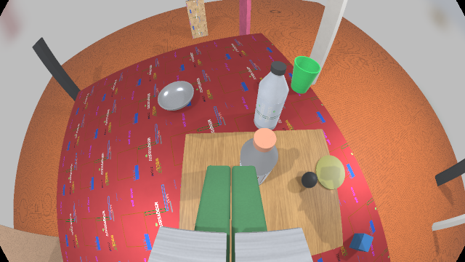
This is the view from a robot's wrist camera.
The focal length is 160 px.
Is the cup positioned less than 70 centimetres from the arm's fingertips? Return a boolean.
True
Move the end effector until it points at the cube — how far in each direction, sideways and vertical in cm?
Right 30.7 centimetres, down 27.0 centimetres.
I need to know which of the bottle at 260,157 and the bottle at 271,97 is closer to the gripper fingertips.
The bottle at 260,157.
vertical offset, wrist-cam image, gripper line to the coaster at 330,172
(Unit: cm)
Down 17.8 centimetres.
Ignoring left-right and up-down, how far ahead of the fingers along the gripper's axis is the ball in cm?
17.7 centimetres.
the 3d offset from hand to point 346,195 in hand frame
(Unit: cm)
Right 30.4 centimetres, down 22.3 centimetres, forward 15.9 centimetres.
